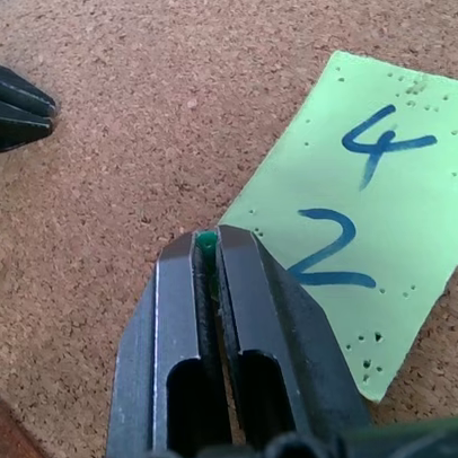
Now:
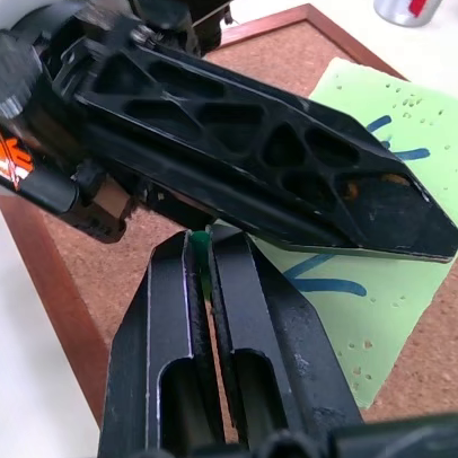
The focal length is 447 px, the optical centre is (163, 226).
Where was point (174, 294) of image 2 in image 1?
on the gripper
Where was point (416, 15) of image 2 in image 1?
out of view
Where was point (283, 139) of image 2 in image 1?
moved
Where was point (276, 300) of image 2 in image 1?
on the gripper
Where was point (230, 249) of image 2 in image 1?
on the gripper
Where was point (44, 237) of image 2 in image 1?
out of view
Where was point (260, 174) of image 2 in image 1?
moved
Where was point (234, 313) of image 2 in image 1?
on the gripper
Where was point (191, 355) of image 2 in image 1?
on the gripper
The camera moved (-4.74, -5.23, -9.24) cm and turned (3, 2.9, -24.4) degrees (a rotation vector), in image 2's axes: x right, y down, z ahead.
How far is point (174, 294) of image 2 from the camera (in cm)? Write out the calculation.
Same point in image 1: it moves with the camera, so can't triangulate
Depth by eye ≈ 7.7 cm
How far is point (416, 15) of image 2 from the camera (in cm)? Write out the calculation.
Same point in image 1: out of view, so can't triangulate
Depth by eye ≈ 37.4 cm
